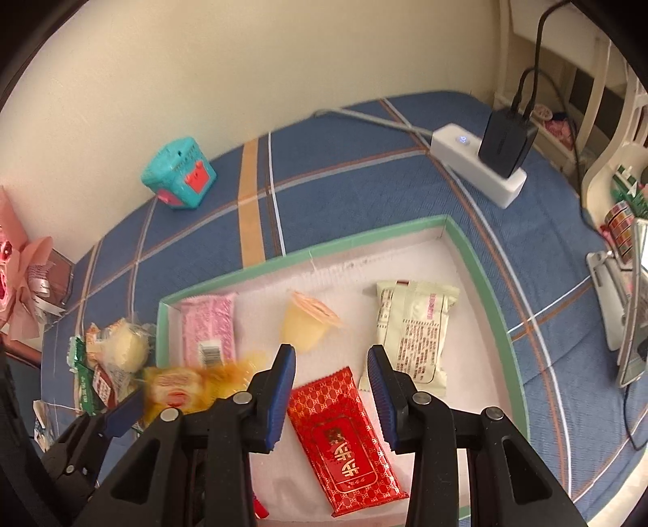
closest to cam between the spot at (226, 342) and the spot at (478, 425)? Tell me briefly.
The spot at (478, 425) is closest.

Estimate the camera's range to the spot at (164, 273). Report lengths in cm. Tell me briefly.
26.6 centimetres.

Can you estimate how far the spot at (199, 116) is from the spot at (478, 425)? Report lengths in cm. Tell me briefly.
Just about 45.1 centimetres.

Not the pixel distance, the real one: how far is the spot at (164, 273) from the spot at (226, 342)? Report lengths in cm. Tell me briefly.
16.0 centimetres

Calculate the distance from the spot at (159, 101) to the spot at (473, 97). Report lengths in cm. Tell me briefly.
Roughly 52.6 centimetres.

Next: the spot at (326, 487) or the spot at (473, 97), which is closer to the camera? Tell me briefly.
The spot at (326, 487) is the nearer one.

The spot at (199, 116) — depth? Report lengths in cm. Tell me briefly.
Close to 28.1 centimetres.

